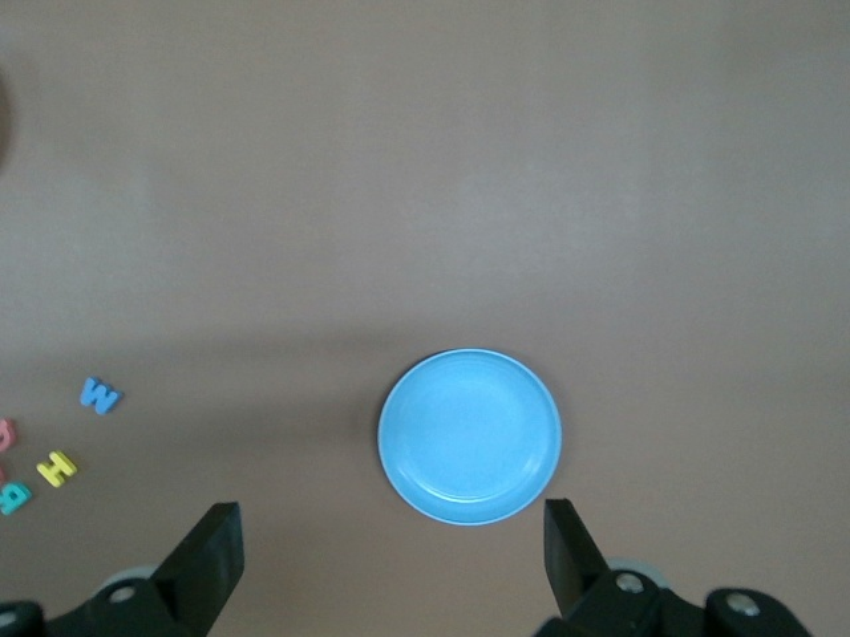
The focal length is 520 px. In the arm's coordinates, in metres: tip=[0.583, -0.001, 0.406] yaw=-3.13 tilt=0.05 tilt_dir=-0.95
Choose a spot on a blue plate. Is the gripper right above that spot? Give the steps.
Blue plate: pixel (469, 435)
Going straight down, the gripper lands at: (424, 346)
Offset right in the picture ≈ 0.049 m
Offset up in the picture ≈ -0.100 m
Picture right, in the arm's axes = (cos(yaw), sin(yaw)) = (cos(-3.13), sin(-3.13)) = (-1.000, -0.012)
Picture up, in the arm's axes = (-sin(yaw), cos(yaw)) = (0.012, -1.000)
Move = offset right × picture right + offset up × picture up = 0.049 × (-1.000, -0.012) + (-0.100) × (0.012, -1.000) = (-0.050, 0.099) m
Goal = tip + move = (0.583, -0.001) + (-0.050, 0.099) = (0.533, 0.098) m
Distance to move = √((-0.050)² + 0.099²) = 0.111 m
Lined up (within 0.02 m)? 0.111 ≥ 0.02, so no
